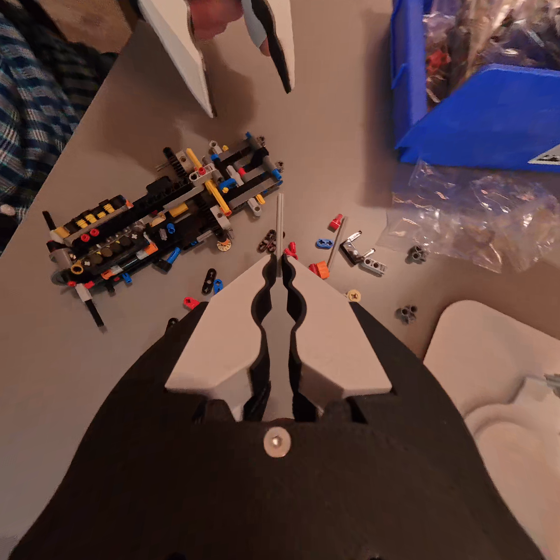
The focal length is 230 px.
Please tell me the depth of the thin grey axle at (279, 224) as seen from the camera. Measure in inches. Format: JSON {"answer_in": 6}
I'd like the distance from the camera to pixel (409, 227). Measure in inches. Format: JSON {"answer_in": 9}
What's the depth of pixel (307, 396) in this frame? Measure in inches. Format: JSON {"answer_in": 3}
